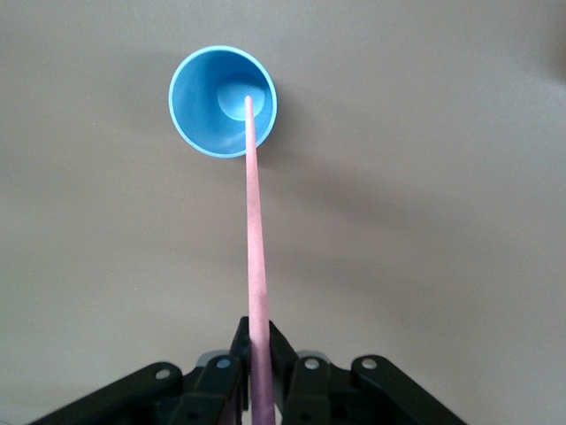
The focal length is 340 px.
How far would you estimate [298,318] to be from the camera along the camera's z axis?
45.0 centimetres

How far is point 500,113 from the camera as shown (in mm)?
350

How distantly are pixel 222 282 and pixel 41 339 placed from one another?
278mm

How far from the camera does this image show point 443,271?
421mm

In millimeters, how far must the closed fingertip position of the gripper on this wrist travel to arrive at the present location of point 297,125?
247

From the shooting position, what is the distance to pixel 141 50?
333mm

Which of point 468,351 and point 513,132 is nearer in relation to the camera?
point 513,132

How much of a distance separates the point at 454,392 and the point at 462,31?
0.478m

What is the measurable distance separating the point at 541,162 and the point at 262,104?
0.307m

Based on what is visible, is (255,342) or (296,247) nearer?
(255,342)

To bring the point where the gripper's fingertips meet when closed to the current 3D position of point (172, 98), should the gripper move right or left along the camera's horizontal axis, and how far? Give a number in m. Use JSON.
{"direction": "left", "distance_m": 0.073}

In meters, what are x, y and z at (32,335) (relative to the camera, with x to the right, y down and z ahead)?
(-0.350, 0.168, 0.469)

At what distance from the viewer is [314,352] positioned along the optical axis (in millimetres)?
473

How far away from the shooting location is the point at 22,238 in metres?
0.413

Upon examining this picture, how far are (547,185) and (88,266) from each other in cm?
55.0

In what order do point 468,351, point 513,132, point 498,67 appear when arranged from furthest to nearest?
point 468,351 → point 513,132 → point 498,67

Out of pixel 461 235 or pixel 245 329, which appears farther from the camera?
pixel 461 235

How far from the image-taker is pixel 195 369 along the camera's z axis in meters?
0.122

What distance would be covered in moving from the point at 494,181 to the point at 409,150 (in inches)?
4.12

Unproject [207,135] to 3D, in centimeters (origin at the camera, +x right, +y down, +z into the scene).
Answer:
(-6.7, -6.7, 29.3)

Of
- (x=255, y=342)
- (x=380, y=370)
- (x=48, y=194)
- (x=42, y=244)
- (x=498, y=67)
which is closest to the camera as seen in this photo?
(x=380, y=370)

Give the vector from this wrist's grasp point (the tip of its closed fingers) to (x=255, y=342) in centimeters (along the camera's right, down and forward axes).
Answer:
(-0.1, -1.0, -3.2)

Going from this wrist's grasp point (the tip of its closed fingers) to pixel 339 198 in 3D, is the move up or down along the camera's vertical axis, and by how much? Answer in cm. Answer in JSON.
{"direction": "up", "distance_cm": 7.7}

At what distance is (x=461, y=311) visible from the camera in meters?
0.444

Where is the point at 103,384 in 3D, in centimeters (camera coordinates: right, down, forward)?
(-27.1, 25.4, 50.3)

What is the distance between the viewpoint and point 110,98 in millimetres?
351

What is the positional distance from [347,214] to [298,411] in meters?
0.318
